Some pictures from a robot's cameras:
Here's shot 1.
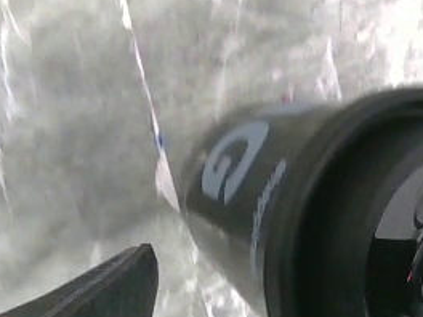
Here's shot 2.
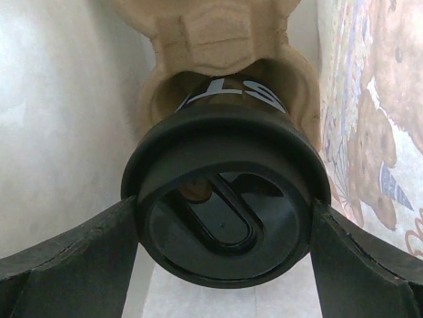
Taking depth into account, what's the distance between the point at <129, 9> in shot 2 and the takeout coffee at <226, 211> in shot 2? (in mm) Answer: Approximately 121 millimeters.
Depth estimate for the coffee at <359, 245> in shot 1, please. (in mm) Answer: The coffee at <359, 245> in shot 1 sits about 130 millimeters away.
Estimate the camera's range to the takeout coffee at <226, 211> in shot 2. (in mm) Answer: Roughly 141 millimeters.
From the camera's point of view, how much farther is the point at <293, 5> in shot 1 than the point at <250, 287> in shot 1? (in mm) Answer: Roughly 81 millimeters farther from the camera.
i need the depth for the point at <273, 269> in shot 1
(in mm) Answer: That's 139 millimeters.
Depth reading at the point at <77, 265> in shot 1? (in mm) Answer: Close to 222 millimeters.
